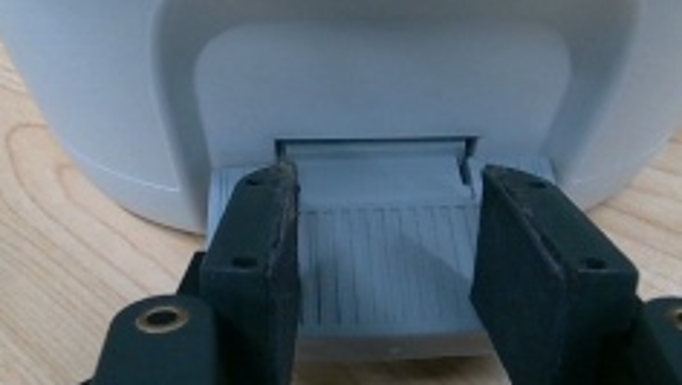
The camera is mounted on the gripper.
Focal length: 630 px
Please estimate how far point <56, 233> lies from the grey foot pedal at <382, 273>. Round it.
Approximately 9 cm.
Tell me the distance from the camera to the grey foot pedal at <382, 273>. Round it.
Approximately 10 cm.
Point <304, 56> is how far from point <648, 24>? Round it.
Approximately 5 cm.
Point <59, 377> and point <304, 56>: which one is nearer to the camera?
Point <304, 56>.
